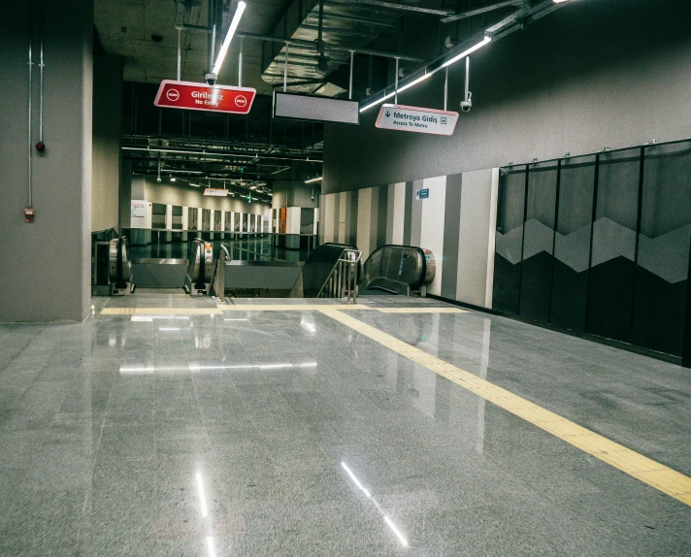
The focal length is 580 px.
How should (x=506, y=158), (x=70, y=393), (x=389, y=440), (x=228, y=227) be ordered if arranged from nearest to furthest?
1. (x=389, y=440)
2. (x=70, y=393)
3. (x=506, y=158)
4. (x=228, y=227)

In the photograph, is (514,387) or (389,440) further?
(514,387)

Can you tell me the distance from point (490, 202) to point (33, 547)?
25.2ft

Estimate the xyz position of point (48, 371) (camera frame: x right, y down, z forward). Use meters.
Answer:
(-2.33, 0.73, 4.54)

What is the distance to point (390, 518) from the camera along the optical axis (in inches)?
94.6

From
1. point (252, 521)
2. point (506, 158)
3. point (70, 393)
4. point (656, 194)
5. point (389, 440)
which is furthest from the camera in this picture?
point (506, 158)

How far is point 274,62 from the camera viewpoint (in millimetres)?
11508

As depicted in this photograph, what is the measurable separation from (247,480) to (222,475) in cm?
13

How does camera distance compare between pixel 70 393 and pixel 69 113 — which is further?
pixel 69 113

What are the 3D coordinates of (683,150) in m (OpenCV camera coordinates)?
(3.22, -1.21, 5.51)

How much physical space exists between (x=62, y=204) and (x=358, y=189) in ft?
27.7

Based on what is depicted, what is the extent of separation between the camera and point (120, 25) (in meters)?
11.5

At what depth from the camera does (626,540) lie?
7.55 ft

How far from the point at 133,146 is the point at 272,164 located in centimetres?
696

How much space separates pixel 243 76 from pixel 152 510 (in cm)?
1419

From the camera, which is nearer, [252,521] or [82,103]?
[252,521]

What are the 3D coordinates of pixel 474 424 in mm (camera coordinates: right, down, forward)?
(809, 918, 3643)

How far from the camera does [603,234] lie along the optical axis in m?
6.53

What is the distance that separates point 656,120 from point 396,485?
5037 millimetres

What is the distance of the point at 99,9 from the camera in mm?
10594

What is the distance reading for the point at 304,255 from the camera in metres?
26.0

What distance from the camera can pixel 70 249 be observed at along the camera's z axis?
6453mm

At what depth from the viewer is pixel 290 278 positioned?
19.3m
